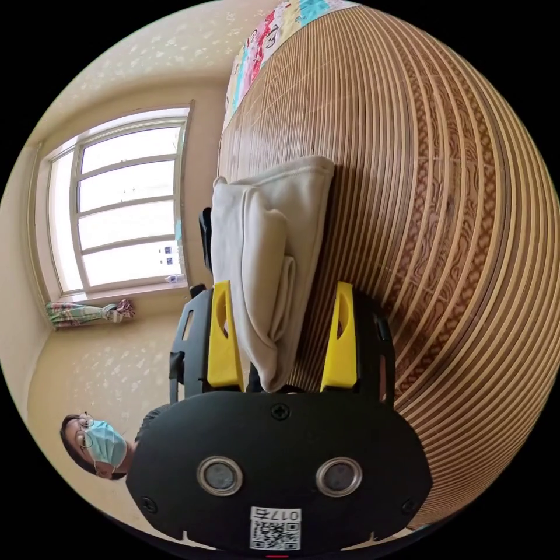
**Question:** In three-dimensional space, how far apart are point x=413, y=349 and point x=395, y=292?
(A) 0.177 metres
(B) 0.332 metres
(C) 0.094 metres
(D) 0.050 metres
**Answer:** D

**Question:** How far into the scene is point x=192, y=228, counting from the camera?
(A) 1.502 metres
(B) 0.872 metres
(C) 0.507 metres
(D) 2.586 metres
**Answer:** A

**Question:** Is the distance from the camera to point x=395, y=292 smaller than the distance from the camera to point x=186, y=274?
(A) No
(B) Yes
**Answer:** B

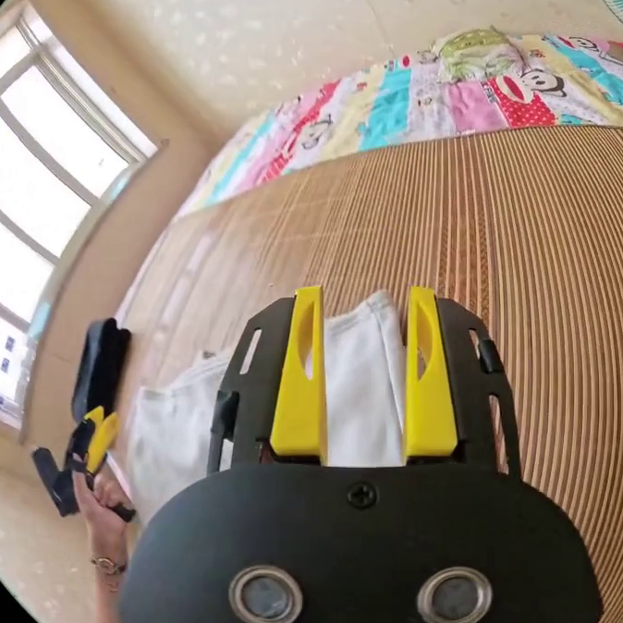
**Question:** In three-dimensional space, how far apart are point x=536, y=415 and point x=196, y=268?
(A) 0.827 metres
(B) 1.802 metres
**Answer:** A

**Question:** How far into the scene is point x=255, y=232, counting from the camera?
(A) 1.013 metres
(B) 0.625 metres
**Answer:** B

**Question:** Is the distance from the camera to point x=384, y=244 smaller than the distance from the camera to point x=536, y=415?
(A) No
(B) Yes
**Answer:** A

